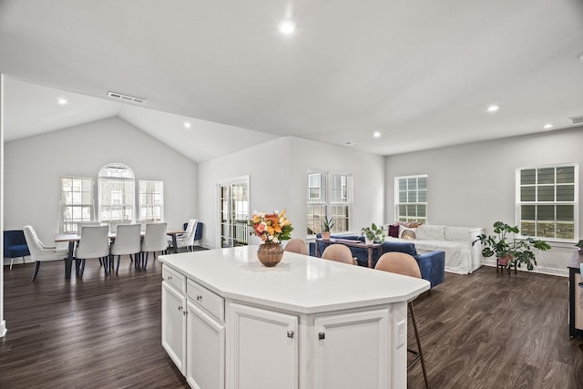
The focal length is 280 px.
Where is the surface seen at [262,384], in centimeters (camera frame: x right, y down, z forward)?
(-15, 100, 150)

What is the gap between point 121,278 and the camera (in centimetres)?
515

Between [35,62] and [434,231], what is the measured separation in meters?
7.13

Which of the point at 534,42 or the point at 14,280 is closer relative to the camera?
the point at 534,42

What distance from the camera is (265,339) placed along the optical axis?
149 centimetres

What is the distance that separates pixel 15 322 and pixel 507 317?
565 cm

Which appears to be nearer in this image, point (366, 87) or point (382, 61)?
point (382, 61)

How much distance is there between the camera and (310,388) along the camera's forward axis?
1392 mm

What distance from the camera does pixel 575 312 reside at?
110 inches

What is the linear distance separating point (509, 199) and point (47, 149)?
1060 cm

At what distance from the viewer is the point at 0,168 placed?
2.87m

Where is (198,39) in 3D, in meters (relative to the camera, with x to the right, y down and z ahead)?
(-0.77, -1.28, 2.35)

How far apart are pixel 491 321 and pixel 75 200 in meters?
9.06

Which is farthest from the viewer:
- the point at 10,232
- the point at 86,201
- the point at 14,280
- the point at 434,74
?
the point at 86,201

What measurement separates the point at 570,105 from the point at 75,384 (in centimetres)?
640

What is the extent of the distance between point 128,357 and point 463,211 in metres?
6.71

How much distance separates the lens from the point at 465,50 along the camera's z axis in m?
2.58

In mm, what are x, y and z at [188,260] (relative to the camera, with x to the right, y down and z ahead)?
(-908, 576, 2498)

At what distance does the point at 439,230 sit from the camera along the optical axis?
6.39 metres

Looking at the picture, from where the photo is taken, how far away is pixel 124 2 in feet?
6.23

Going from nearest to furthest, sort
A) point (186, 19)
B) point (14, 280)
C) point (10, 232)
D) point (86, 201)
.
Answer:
point (186, 19) → point (14, 280) → point (10, 232) → point (86, 201)

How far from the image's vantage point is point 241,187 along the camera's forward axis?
23.7ft

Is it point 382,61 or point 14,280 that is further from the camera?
point 14,280
